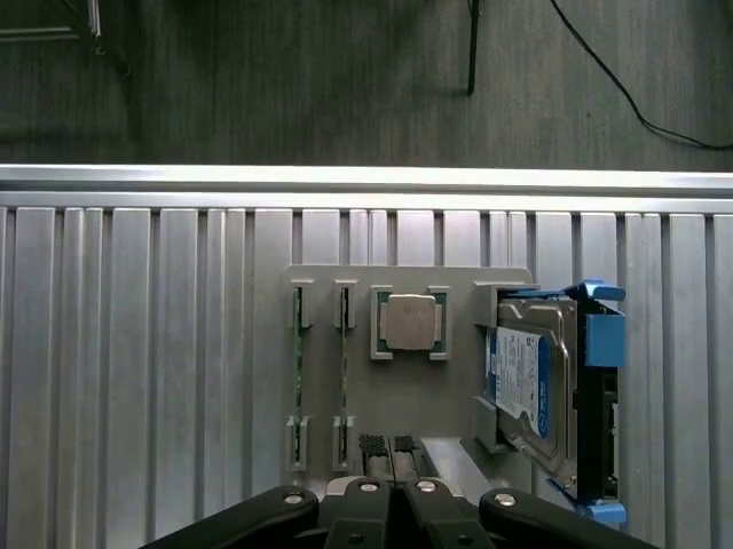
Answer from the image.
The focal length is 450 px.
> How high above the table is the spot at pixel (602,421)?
It's 15.5 centimetres up.
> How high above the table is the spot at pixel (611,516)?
It's 16.6 centimetres up.
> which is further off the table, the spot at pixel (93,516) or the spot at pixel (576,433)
It's the spot at pixel (576,433).
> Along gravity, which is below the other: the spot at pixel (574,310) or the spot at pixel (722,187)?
The spot at pixel (722,187) is lower.
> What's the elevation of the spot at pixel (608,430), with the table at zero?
It's 15.5 centimetres up.
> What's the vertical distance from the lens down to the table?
The camera is at 38.1 centimetres.
